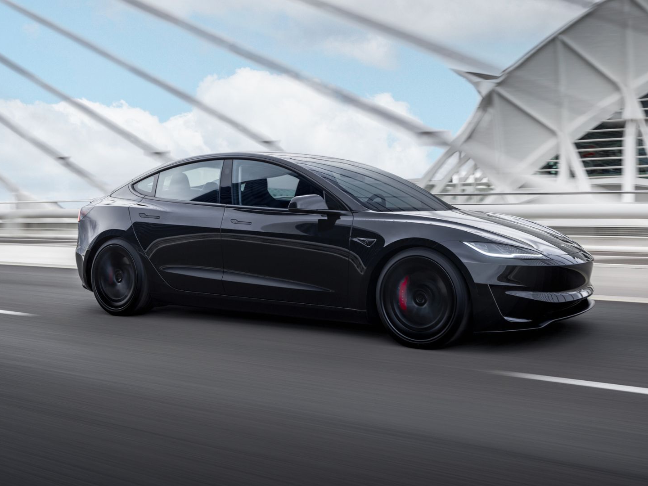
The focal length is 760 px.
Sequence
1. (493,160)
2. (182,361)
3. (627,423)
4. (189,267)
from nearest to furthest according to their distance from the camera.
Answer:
(627,423), (182,361), (189,267), (493,160)

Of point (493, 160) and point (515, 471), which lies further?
point (493, 160)

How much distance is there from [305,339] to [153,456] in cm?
236

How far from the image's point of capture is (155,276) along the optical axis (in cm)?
619

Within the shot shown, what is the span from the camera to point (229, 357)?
193 inches

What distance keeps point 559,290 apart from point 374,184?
1656 mm

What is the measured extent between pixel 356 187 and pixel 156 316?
2.16 m

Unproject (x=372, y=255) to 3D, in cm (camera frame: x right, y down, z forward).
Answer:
(33, 8, 510)

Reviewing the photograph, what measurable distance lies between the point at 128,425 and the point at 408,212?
2.64 m

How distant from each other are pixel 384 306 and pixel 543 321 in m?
1.02

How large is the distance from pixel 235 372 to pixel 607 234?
11.5m

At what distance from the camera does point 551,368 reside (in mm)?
4481

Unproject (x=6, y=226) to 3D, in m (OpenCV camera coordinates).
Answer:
(-8.33, -0.44, 19.98)

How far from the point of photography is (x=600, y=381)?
4200mm

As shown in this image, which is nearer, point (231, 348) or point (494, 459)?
point (494, 459)

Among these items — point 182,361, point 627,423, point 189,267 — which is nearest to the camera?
point 627,423

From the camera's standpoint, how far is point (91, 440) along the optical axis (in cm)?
332

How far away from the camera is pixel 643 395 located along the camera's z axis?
12.9 ft

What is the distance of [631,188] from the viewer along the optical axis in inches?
1046

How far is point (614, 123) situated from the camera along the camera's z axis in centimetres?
3107

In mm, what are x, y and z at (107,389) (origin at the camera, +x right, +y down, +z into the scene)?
(-1179, 799, 4161)

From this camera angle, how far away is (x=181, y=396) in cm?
402
